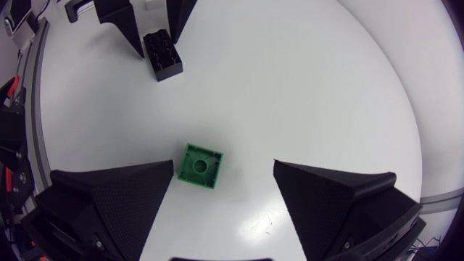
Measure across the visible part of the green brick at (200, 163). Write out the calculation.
True span ≈ 3.2 cm
Opposite edges: (195, 183), (205, 148)
Apparent span = sqrt((205 - 195)^2 + (183 - 148)^2) = 36 px
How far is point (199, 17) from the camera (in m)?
0.21
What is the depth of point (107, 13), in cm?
8.6
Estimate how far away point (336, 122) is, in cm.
19.5
